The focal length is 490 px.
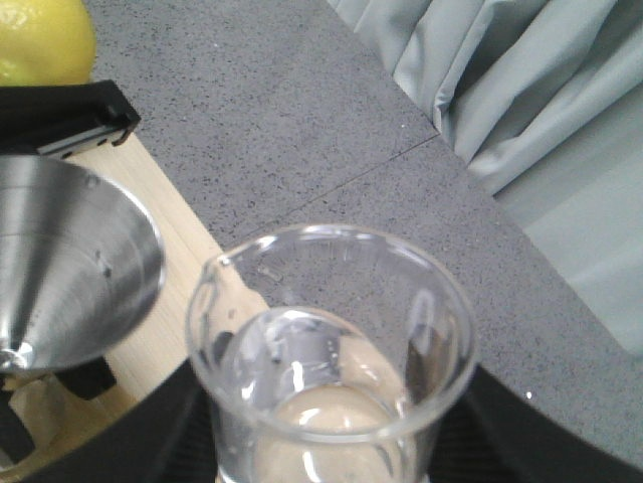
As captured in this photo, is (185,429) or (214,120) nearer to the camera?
(185,429)

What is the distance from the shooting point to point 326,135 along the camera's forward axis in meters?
0.415

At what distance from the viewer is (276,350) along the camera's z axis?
12.0 centimetres

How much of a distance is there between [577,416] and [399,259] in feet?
1.239

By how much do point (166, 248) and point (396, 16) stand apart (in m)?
0.369

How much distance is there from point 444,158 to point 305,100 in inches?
6.33

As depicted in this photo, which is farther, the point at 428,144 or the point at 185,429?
the point at 428,144

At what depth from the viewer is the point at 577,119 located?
432 millimetres

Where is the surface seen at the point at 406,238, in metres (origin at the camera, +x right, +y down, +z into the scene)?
(0.066, 0.007, 0.400)

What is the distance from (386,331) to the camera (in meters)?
0.109

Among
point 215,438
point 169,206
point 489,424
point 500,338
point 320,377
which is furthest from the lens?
point 500,338

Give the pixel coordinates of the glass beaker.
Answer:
(332,342)

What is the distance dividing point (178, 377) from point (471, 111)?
459 mm

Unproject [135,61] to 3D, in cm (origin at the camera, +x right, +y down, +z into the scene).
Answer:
(-13.1, -11.6, 34.3)

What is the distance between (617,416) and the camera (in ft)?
1.390

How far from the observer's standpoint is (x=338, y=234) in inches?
3.87

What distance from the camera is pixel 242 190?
13.08 inches

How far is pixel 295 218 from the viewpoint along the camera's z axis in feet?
1.133
